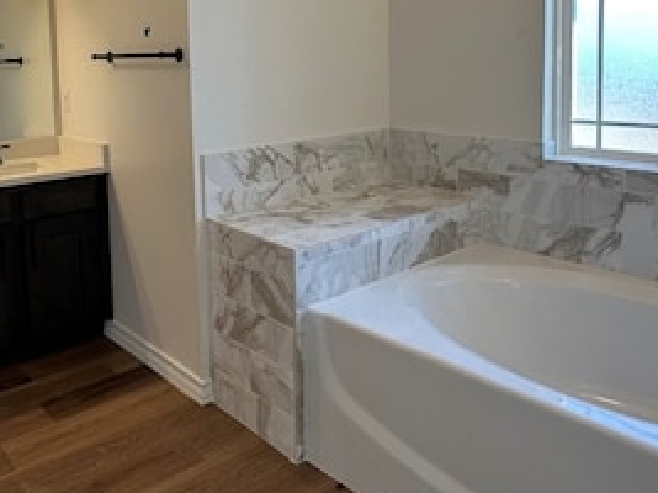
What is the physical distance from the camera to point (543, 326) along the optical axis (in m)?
2.53

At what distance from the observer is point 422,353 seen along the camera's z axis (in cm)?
199

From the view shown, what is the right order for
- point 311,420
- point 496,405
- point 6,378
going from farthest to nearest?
point 6,378
point 311,420
point 496,405

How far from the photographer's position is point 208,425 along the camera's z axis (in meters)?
2.56

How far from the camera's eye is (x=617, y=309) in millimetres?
2395

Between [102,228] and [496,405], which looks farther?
[102,228]

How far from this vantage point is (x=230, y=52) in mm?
2439

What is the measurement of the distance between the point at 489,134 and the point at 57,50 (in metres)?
2.12

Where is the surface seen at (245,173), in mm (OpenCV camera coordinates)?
(-344, -305, 2603)

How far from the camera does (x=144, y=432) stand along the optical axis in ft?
8.19

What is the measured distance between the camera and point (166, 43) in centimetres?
240

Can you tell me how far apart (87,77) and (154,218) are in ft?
2.64

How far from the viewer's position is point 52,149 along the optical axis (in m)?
3.28

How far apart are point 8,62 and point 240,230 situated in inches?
65.5

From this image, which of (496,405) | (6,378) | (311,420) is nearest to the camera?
(496,405)

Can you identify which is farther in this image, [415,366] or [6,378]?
[6,378]

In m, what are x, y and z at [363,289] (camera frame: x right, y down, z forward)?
(0.11, 0.13, 2.42)

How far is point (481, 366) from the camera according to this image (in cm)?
193

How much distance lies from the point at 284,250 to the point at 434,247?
29.1 inches

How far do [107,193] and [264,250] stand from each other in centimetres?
109

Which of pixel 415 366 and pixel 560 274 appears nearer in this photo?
pixel 415 366

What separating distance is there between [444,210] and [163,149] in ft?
3.81

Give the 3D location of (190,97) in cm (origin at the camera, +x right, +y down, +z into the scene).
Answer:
(-53, -57, 238)
